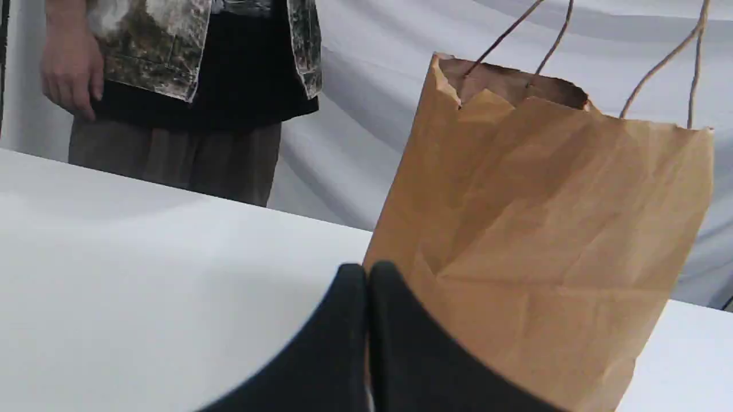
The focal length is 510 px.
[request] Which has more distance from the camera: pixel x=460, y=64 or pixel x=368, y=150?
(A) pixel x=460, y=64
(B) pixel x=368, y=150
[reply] (B)
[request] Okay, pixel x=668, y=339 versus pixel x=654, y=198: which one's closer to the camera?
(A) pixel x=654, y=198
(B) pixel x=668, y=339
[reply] (A)
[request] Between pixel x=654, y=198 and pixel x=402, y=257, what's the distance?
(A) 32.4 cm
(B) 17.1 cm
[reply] (B)
